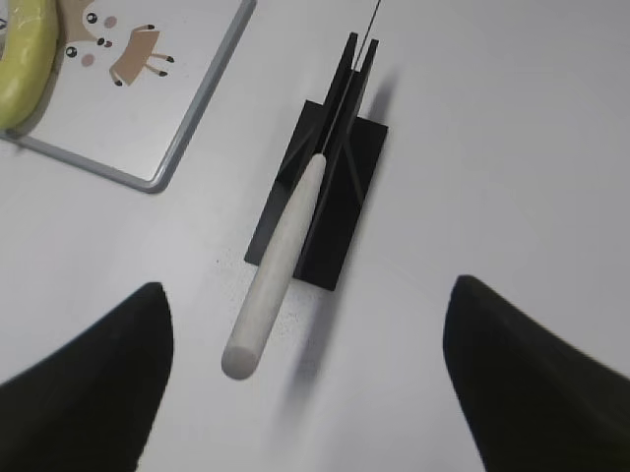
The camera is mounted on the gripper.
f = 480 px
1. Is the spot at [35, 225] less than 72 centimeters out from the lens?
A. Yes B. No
A
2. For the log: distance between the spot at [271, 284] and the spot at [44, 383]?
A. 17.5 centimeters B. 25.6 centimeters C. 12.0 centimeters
A
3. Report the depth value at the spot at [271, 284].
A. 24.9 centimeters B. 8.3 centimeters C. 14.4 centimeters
A
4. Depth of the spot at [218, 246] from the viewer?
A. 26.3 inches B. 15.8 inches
B
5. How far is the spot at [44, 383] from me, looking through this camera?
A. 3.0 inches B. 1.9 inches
A
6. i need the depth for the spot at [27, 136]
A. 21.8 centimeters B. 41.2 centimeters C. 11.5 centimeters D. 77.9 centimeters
B
